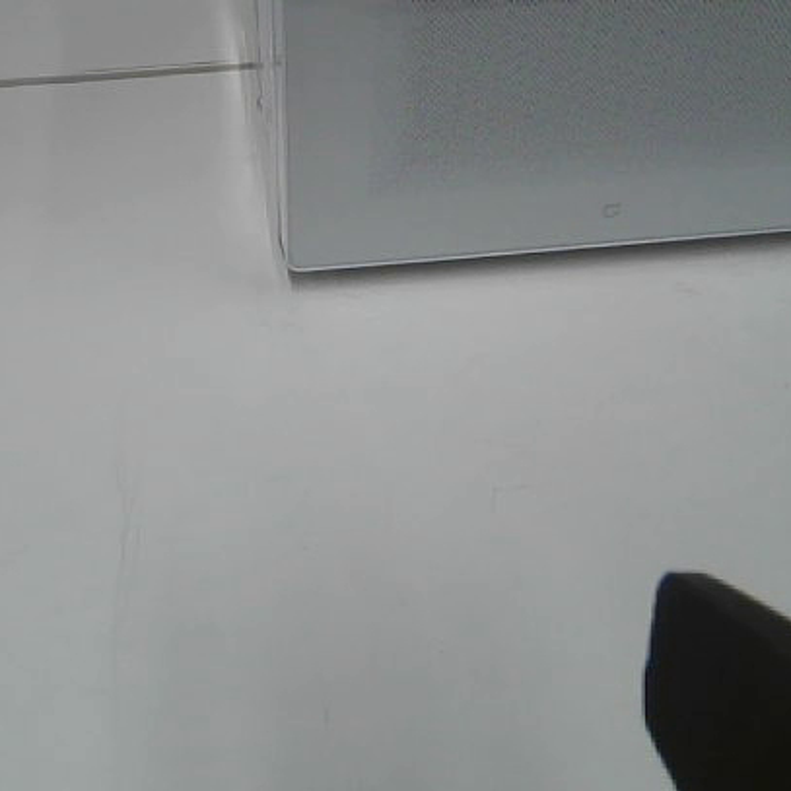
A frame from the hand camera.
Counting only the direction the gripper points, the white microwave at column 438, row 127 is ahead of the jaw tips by 40 centimeters.
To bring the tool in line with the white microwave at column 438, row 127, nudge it right.
